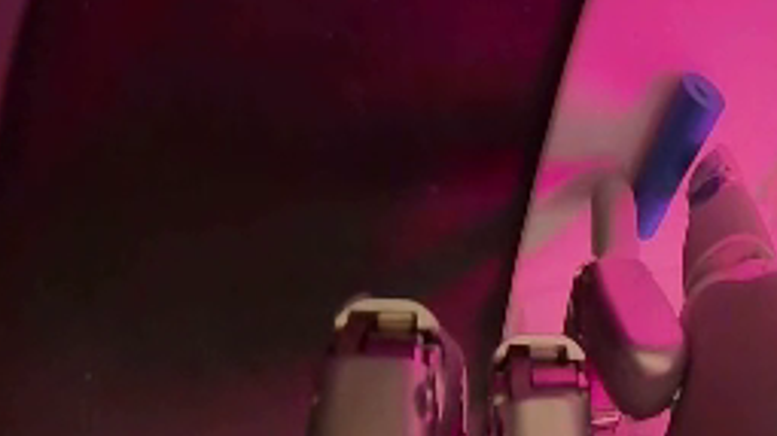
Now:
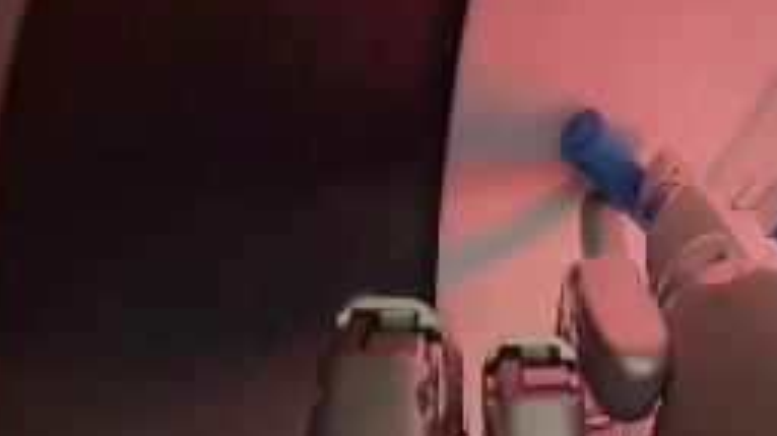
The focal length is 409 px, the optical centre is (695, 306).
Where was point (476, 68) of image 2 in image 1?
[575, 85]
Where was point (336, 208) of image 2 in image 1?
[429, 209]
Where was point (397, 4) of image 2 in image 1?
[510, 24]
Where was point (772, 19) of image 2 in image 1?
out of view
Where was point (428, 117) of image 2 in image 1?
[524, 127]
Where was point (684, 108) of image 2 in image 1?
[743, 126]
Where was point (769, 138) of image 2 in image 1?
out of view
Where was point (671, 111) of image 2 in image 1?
[733, 129]
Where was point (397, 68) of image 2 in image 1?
[503, 81]
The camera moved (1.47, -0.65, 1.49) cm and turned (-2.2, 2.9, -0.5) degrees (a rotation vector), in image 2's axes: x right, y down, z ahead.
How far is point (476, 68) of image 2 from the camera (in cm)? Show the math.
Same point in image 1: (575, 85)
Lens distortion: too large to triangulate
Depth by eye ≈ 8.2 cm
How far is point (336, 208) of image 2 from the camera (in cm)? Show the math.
Same point in image 1: (429, 209)
Lens distortion: too large to triangulate
Depth by eye ≈ 8.7 cm
